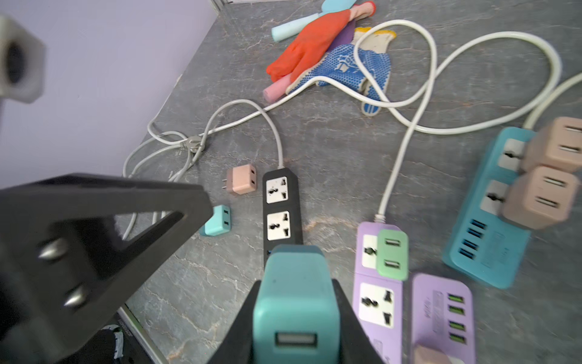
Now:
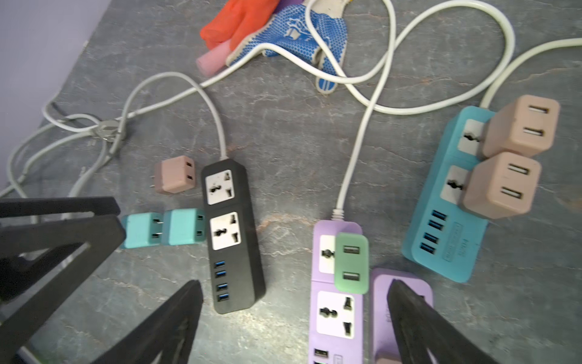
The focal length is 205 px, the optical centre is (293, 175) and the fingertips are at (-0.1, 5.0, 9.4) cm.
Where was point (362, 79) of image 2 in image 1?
[404, 103]
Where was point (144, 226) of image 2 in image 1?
[218, 214]
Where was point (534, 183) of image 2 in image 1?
[571, 195]
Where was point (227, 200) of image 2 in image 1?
[282, 201]
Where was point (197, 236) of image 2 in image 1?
[255, 230]
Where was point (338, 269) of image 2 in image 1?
[379, 259]
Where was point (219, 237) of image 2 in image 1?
[273, 230]
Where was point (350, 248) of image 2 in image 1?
[391, 241]
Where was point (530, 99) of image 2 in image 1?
[566, 120]
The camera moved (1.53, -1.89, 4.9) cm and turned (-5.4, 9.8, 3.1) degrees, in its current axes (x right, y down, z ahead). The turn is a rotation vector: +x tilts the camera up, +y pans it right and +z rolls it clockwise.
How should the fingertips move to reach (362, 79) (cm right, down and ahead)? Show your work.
Match in image 1: (404, 103)
Lens distortion: small
With the camera's turn undone = (404, 103) rotated by (5.4, -9.8, -3.1) degrees = (361, 82)
Parallax in y = 82 − 79 = 3 px, too small to triangulate
Depth ≈ 26.3 cm
Right of the camera ≈ 8.9 cm
Down from the camera ≈ -11.5 cm
From the fingertips = (right, down, depth) − fingertips = (8.9, -11.5, 26.3) − (-0.1, 5.0, 9.4) = (9.0, -16.5, 16.9) cm
Is that point where the fingertips would close? no
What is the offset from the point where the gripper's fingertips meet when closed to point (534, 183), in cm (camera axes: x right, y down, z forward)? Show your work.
Match in image 1: (571, 195)
Lens distortion: small
With the camera's turn undone = (571, 195) rotated by (5.4, -9.8, -3.1) degrees = (489, 162)
Parallax in x = 489 − 534 = -45 px
Pixels from centre = 489 − 293 = 196 px
Depth = (focal length × move right − pixels from centre × move ahead) ÷ parallax = (205 × 1.53 − 196 × 4.9) ÷ (-45) = (313.65 − 960.4) ÷ (-45) = -646.75 ÷ (-45) = 14.4 cm
Right of the camera = (x − centre x) × depth ÷ focal length = (534 − 293) × 14.4 ÷ 205 = 16.9 cm
Down from the camera = (y − centre y) × depth ÷ focal length = (183 − 175) × 14.4 ÷ 205 = 0.6 cm
From the fingertips = (right, down, depth) − fingertips = (16.9, 0.6, 14.4) − (-0.1, 5.0, 9.4) = (17.0, -4.4, 5.0) cm
Is that point where the fingertips would close? no
